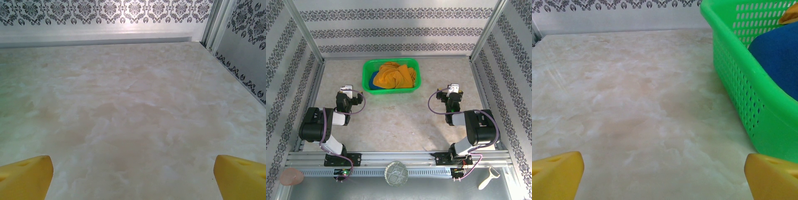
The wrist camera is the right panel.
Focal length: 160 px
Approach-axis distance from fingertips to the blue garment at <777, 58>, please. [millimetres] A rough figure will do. 101
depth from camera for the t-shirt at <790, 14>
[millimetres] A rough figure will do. 244
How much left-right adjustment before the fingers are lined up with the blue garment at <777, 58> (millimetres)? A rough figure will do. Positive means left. -117
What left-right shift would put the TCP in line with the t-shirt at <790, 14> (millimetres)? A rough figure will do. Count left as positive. -191
